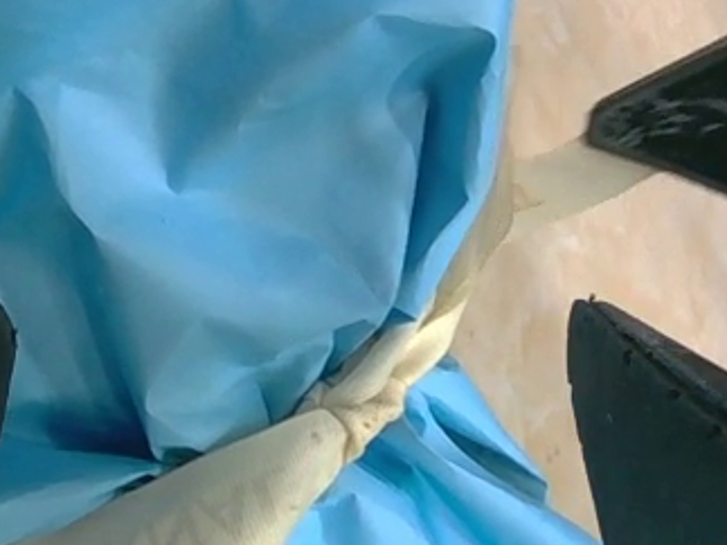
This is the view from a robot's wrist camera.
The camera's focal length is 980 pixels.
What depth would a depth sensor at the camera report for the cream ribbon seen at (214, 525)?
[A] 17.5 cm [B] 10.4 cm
[A]
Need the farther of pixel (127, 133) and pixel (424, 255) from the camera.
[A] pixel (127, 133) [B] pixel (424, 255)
[B]
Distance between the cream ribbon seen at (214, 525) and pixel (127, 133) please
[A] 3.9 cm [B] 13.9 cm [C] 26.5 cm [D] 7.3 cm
[D]
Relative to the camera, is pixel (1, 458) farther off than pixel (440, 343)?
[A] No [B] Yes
[A]
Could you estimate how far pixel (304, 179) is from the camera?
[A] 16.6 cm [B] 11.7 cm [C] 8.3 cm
[A]
